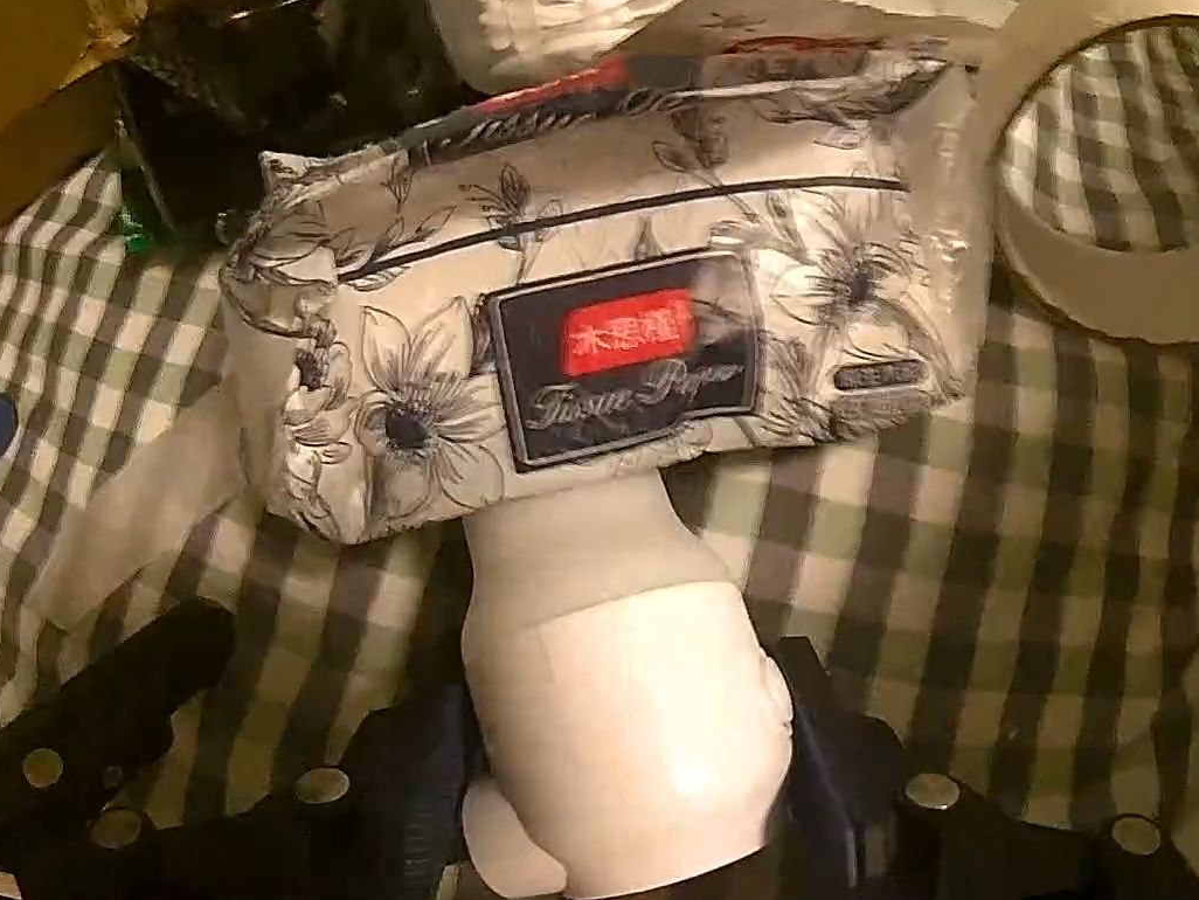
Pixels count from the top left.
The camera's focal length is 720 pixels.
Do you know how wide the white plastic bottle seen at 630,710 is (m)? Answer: ~0.042m
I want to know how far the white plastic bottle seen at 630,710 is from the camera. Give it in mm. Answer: ~81mm
